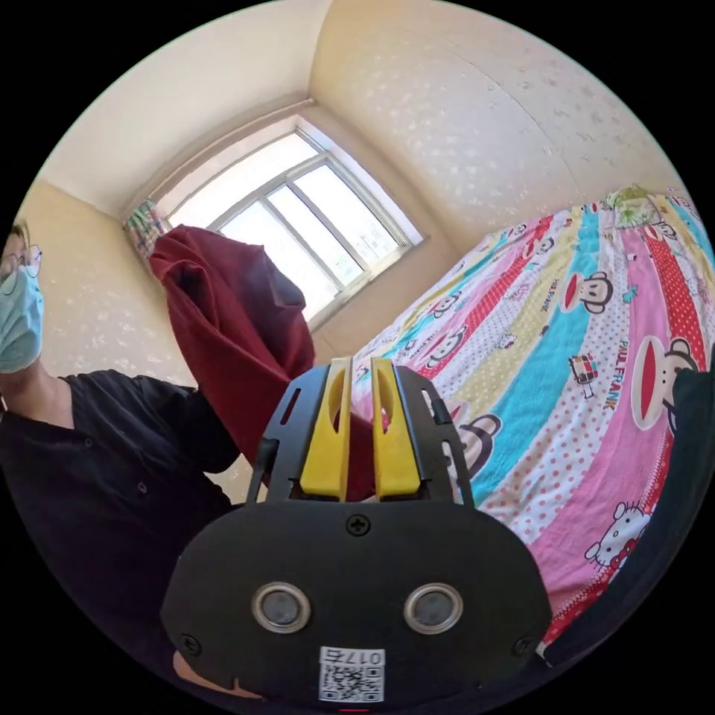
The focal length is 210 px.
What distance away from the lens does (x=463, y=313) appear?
0.696m

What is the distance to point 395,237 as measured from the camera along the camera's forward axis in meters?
1.738

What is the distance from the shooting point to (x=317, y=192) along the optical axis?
152.8 cm

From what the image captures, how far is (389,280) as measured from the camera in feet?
5.163

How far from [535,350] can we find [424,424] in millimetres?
449

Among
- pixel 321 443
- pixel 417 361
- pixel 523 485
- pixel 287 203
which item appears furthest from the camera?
pixel 287 203

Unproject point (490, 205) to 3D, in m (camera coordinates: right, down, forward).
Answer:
(0.946, -1.138, 1.048)

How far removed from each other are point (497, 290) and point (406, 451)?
809 mm

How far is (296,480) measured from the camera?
0.199ft

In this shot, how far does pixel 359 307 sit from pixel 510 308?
1180 mm

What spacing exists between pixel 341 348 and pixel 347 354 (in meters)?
0.065

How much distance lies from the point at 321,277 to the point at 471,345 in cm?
146.4

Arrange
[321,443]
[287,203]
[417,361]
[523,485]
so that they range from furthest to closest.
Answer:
[287,203]
[417,361]
[523,485]
[321,443]

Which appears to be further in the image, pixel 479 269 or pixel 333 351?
pixel 333 351

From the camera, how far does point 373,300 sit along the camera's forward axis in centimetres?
158.0

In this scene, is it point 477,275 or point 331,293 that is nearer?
point 477,275

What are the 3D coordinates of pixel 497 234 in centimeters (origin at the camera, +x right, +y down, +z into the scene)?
(99.6, -92.8, 111.6)

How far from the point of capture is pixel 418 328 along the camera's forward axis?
0.891 m

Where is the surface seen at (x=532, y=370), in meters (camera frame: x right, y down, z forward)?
(0.344, 0.011, 0.326)

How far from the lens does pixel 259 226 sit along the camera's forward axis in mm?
1499

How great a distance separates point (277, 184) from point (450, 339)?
2.057 metres

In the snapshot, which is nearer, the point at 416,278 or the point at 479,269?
the point at 479,269

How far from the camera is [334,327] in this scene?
1565 millimetres
